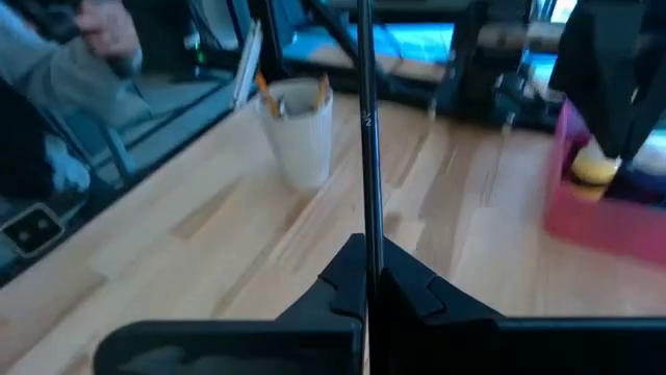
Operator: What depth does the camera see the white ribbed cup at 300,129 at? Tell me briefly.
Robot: Depth: 34.2 centimeters.
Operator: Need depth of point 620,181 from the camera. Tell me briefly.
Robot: That's 30.8 centimeters.
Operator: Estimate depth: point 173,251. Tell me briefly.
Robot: It's roughly 35.9 centimeters from the lens.
